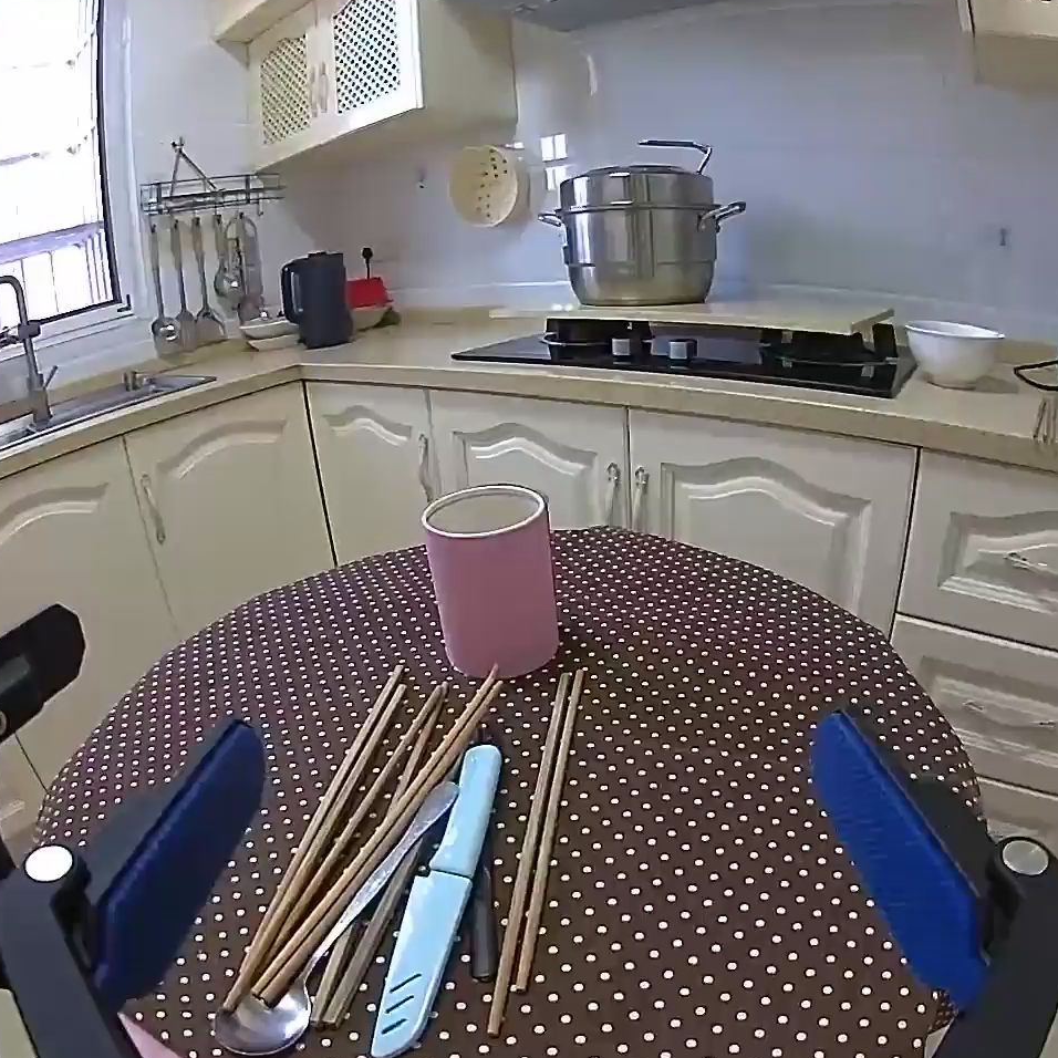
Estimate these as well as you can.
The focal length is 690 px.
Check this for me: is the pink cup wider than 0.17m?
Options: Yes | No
No
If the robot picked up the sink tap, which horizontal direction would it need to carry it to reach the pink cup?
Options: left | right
right
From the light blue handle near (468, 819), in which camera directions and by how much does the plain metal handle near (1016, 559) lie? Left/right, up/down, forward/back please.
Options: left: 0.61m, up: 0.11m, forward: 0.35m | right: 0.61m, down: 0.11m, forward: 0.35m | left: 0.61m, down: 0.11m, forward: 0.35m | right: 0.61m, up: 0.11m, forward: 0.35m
right: 0.61m, up: 0.11m, forward: 0.35m
